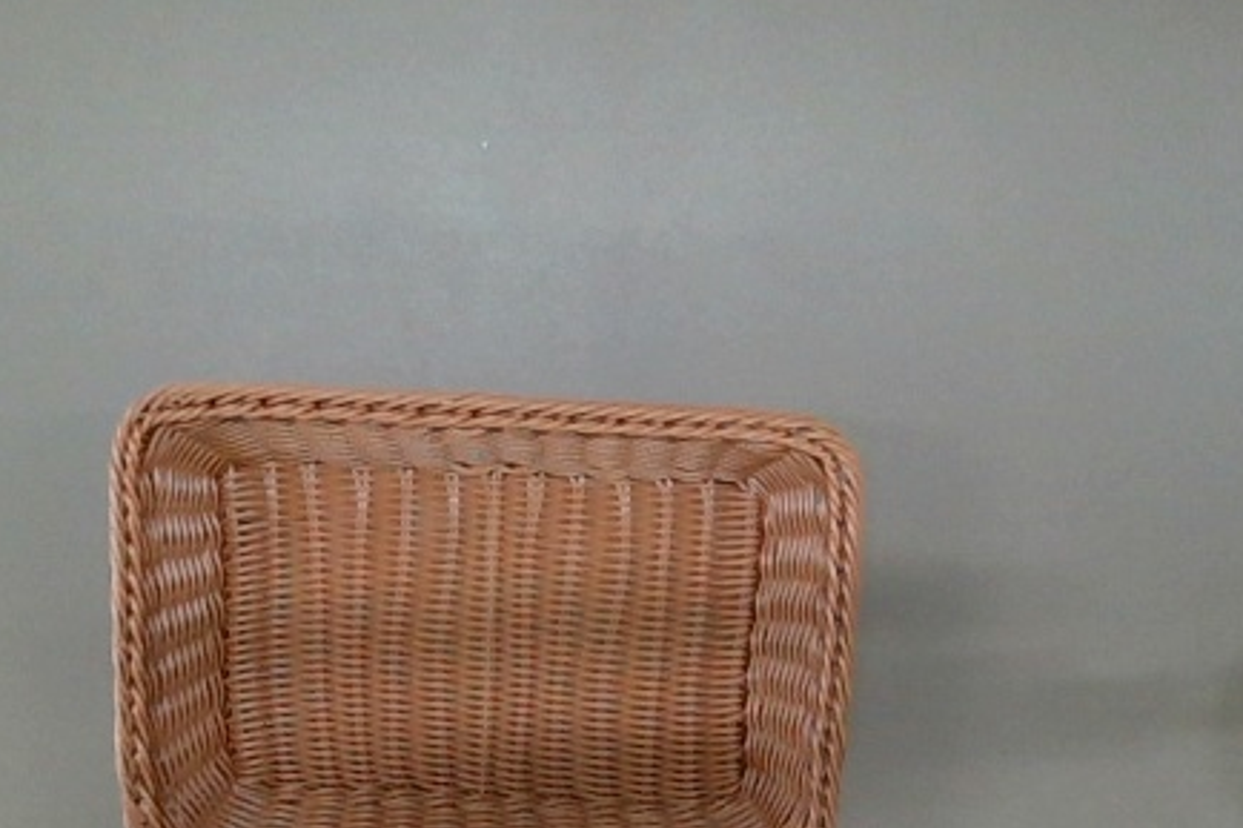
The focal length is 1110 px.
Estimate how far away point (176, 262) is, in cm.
53.8
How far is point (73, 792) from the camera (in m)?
0.58
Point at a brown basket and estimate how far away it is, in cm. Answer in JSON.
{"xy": [459, 648], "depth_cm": 57.4}
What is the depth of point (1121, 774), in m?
0.59
